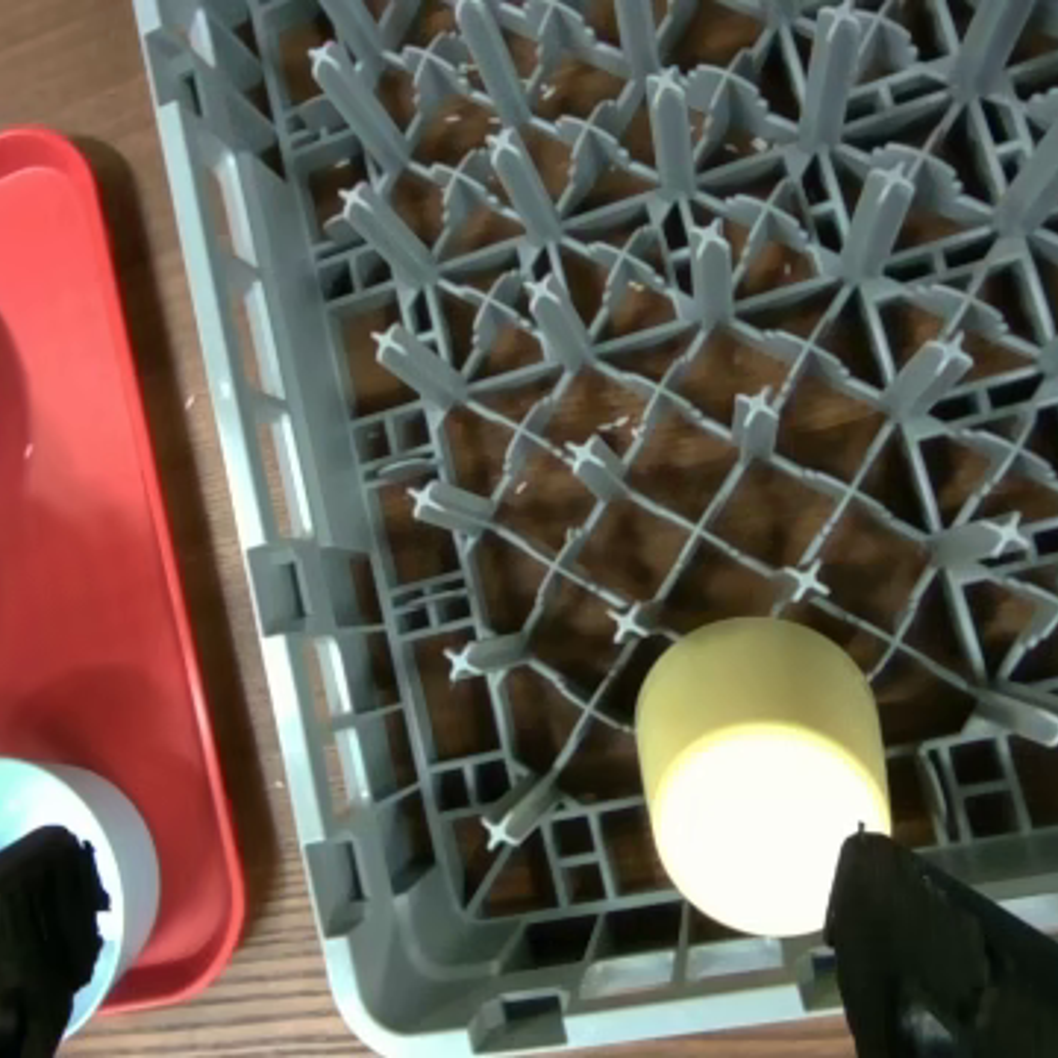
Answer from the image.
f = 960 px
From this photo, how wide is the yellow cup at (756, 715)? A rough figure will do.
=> The true width of the yellow cup at (756, 715) is 2 inches.
